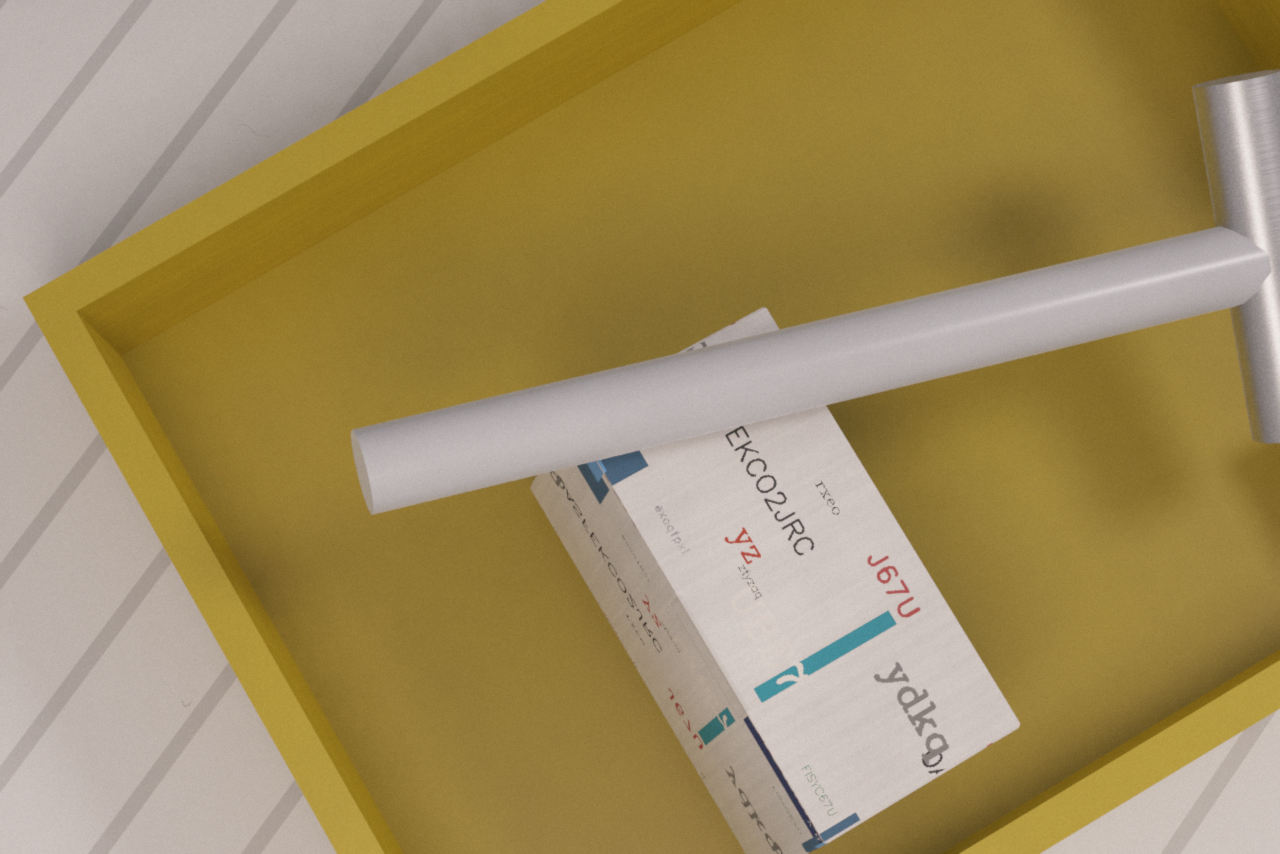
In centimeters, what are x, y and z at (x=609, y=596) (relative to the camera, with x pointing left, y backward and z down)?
(1.0, -87.8, 5.3)

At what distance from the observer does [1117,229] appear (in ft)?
3.047

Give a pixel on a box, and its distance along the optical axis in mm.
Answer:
[778,620], 810 mm

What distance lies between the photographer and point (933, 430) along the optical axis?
918mm

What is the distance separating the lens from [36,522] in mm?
918

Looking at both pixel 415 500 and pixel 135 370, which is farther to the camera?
pixel 135 370

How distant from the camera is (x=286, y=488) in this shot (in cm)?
91.6

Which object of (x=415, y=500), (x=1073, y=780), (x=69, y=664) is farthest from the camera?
(x=69, y=664)

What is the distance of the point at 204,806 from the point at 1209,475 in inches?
13.53

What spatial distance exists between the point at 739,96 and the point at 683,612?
209 mm

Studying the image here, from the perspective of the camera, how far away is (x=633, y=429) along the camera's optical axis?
0.796 metres

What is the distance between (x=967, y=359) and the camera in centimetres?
82.0

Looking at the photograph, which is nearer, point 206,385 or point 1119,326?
point 1119,326

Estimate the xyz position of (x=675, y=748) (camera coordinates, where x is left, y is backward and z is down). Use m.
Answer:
(-0.011, -0.901, 0.104)

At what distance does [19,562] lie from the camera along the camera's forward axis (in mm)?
915

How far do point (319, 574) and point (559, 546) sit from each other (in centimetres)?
7.9

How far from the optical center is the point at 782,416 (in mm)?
826

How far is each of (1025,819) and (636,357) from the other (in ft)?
0.671
